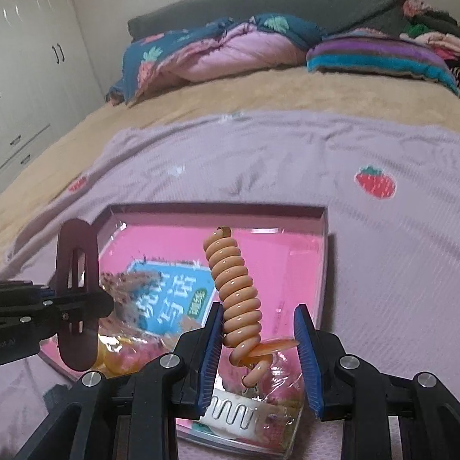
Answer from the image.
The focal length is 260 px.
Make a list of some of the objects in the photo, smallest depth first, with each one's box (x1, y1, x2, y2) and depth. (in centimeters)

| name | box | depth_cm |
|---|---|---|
| plastic bag | [93, 271, 200, 377] | 20.2 |
| pink box | [41, 203, 328, 458] | 27.5 |
| striped pillow | [307, 29, 458, 94] | 74.7 |

